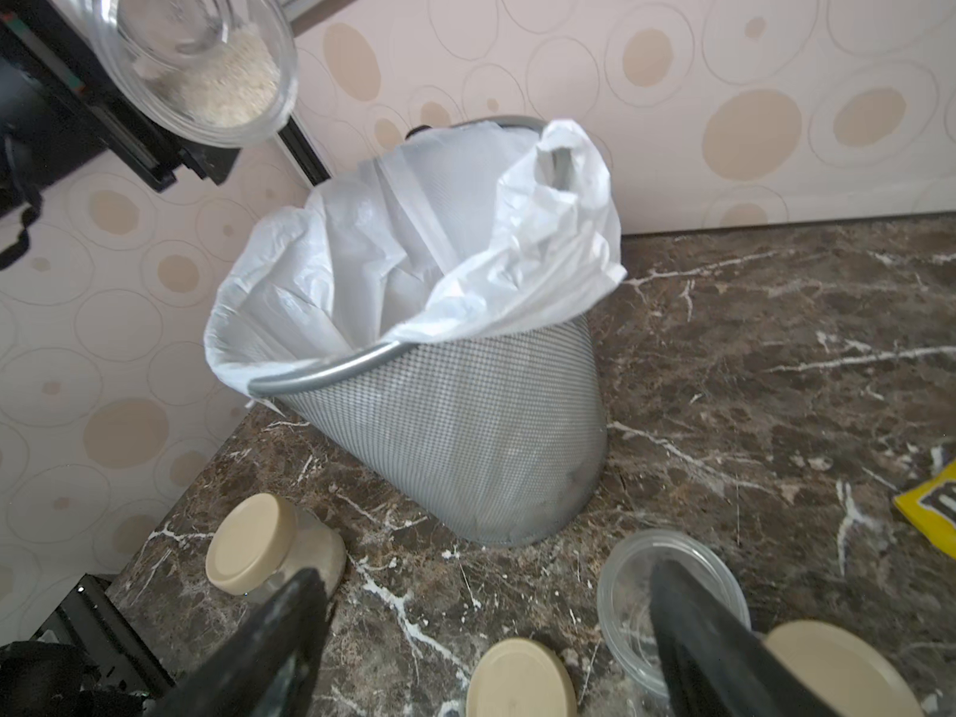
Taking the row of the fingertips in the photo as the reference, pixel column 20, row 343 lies above it.
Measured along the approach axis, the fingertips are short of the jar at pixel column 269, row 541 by 19.0cm.
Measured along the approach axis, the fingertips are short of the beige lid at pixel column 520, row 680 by 10.8cm.
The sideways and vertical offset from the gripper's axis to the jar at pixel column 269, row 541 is 20.0cm left and 21.3cm down.
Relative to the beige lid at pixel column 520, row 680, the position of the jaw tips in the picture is higher.
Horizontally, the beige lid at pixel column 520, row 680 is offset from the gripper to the right.
